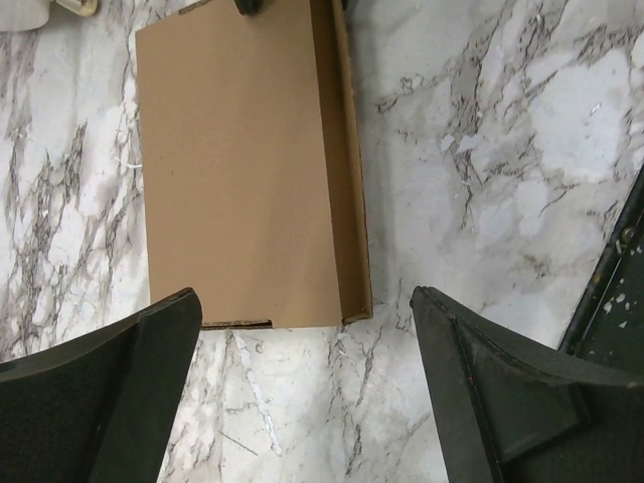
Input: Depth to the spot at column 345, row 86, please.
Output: 21.6 centimetres
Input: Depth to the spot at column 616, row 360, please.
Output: 17.1 centimetres
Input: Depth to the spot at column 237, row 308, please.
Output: 21.6 centimetres
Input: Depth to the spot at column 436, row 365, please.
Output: 12.3 centimetres
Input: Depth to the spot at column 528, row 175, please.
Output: 18.8 centimetres
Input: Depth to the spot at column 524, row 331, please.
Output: 18.7 centimetres
